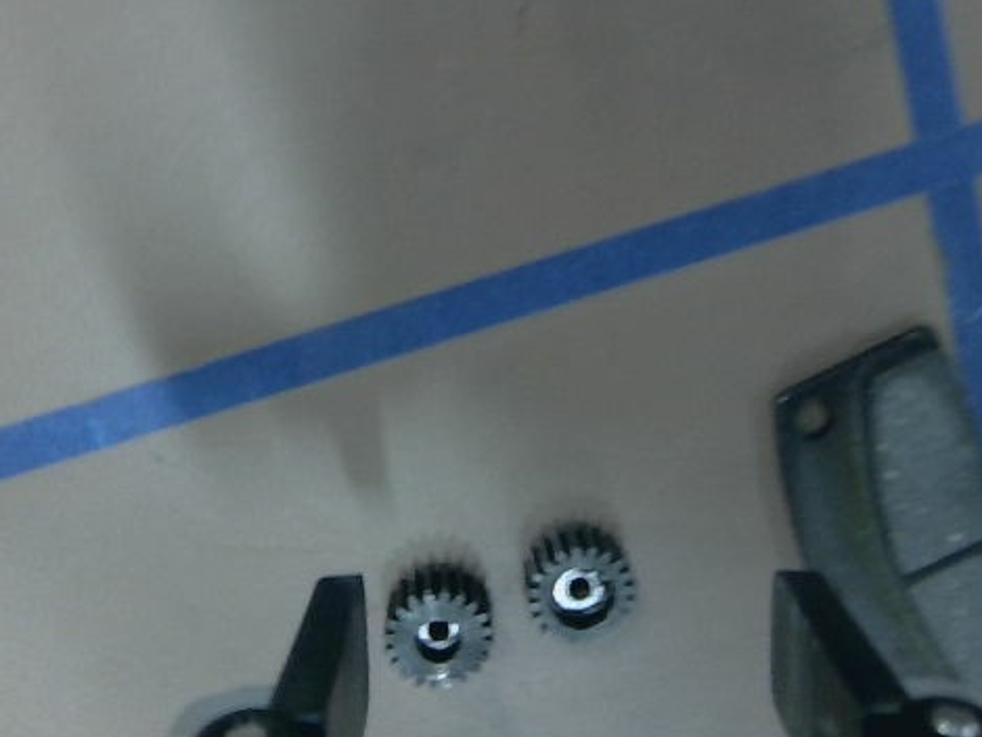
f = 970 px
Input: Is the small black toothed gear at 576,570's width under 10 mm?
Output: Nope
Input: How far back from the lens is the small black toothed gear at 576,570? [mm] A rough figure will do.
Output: 197 mm
